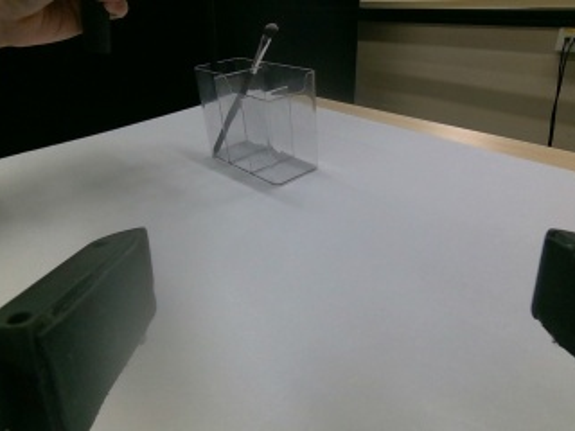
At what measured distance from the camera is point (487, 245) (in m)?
0.277

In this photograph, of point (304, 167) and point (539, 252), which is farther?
point (304, 167)

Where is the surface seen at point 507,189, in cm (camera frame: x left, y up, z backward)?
(-19.8, 2.3, -33.9)

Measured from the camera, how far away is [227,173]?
0.420 meters

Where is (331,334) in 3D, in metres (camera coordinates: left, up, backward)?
(-0.025, -0.068, -0.222)

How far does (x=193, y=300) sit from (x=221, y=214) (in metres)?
0.107

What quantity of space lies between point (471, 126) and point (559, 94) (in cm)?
31.3

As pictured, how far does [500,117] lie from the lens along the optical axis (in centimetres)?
140.0

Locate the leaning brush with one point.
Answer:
(243, 87)

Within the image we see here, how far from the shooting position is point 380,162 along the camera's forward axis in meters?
0.410

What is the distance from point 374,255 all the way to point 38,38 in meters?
0.349

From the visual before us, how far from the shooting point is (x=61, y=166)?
479mm

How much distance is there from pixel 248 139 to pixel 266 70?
0.280ft

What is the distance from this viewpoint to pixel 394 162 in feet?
1.337

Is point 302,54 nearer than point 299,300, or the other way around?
point 299,300

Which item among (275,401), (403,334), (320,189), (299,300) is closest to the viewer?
(275,401)

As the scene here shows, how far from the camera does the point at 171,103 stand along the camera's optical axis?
37.90 inches

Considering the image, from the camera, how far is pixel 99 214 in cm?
36.7

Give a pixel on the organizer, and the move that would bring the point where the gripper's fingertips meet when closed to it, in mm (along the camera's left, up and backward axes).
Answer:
[274,123], offset (26, 92, -241)
